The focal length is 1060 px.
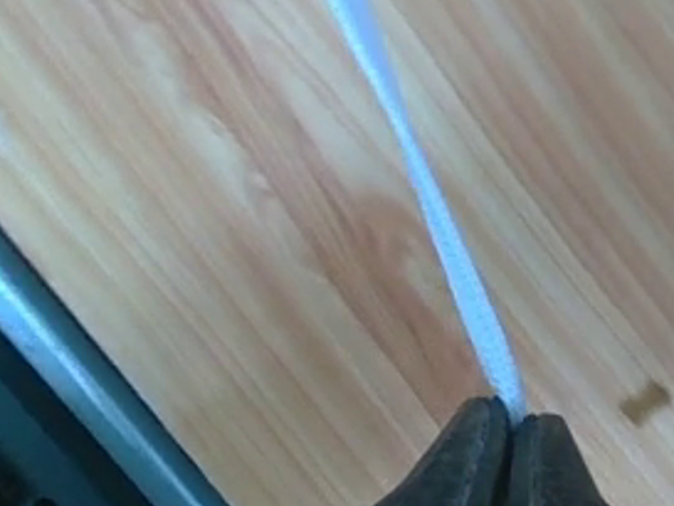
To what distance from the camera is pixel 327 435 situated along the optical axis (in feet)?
0.84

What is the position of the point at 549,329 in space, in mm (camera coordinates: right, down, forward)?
(48, 17, 233)

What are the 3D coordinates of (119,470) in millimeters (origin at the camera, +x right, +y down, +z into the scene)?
(-51, 54, 274)

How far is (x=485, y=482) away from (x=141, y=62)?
0.15m

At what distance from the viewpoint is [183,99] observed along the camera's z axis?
0.24 metres

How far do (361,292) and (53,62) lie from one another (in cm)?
8.1

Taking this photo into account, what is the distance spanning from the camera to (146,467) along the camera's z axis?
0.896 feet

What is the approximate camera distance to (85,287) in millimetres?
258

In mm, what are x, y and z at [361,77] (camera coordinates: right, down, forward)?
(6, -36, 226)

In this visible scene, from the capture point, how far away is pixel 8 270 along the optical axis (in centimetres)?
26.4

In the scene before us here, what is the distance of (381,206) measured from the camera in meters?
0.23

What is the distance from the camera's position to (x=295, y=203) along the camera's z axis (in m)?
0.24

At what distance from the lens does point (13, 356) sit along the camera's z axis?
269 millimetres

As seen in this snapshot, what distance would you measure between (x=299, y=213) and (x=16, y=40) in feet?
0.23

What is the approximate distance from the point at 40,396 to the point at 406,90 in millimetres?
117

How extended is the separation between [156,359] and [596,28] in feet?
0.42

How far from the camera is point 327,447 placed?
0.26 metres

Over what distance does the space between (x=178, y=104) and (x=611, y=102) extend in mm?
92
